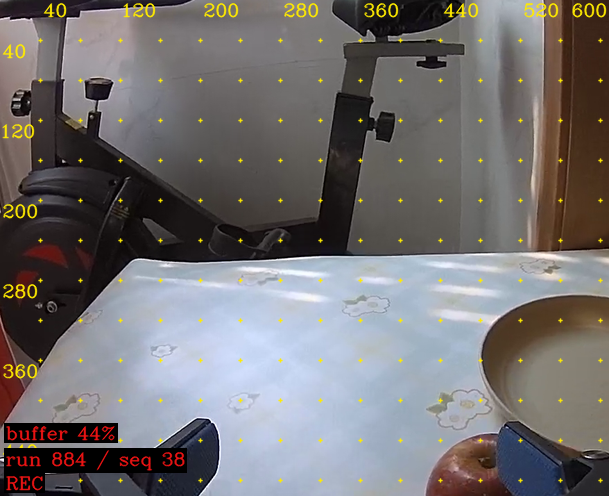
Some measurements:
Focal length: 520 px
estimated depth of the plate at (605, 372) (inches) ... 13.6
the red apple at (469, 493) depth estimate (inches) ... 8.5
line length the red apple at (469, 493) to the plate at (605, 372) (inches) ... 8.1
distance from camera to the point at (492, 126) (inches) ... 34.8
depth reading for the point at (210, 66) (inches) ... 44.3
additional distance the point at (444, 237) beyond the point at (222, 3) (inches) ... 6.7
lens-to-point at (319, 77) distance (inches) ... 44.0
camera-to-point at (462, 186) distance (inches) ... 45.9
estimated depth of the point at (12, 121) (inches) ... 45.7
